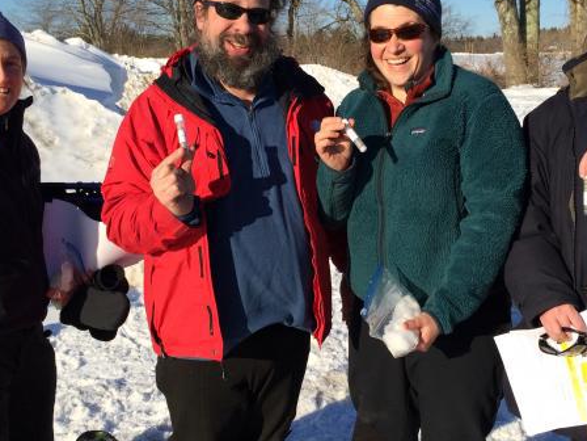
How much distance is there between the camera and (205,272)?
2.24 meters

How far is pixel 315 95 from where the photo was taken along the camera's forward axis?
255cm

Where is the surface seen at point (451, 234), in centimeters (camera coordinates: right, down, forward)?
(50, 4, 219)

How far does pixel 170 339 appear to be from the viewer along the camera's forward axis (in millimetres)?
2315

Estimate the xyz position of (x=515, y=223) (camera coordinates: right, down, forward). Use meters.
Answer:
(0.68, 0.01, 2.11)

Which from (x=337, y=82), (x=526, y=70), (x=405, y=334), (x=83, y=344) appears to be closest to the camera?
(x=405, y=334)

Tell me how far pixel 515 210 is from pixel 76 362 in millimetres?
3420

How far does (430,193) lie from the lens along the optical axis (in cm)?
216

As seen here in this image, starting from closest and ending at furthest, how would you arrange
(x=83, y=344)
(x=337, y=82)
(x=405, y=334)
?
(x=405, y=334)
(x=83, y=344)
(x=337, y=82)

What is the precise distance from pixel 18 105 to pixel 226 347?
1.17 metres

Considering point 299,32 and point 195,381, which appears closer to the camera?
point 195,381

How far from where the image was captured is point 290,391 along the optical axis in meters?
2.51

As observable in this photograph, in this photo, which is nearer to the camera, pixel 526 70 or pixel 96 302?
pixel 96 302

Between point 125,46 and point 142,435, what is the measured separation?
3279 cm

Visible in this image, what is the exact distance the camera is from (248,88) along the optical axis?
2403 mm

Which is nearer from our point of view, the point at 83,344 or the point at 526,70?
the point at 83,344

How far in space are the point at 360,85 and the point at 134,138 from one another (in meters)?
0.81

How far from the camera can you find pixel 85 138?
8793 mm

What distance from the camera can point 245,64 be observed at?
238cm

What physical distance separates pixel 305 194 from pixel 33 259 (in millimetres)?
991

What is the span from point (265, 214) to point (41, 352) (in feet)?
3.37

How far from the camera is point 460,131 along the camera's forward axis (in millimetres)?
2161

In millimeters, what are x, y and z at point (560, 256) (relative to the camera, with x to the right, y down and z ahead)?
(829, 112, 2134)
